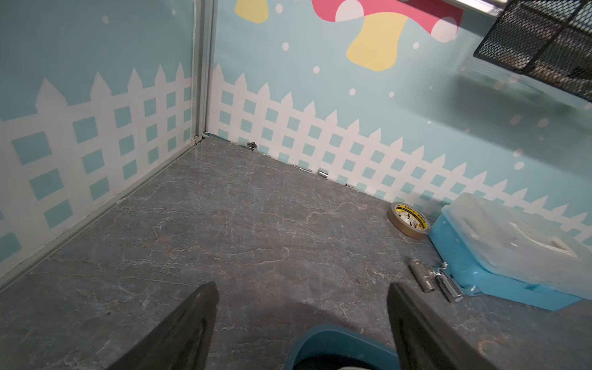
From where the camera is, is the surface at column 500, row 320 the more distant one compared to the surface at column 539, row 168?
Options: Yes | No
No

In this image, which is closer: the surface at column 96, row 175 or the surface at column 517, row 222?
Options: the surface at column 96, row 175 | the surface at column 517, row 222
the surface at column 96, row 175

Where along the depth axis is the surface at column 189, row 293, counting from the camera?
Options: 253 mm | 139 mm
253 mm

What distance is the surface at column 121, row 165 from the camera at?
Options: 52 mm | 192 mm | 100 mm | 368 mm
368 mm

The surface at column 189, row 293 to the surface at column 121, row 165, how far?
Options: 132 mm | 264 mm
264 mm

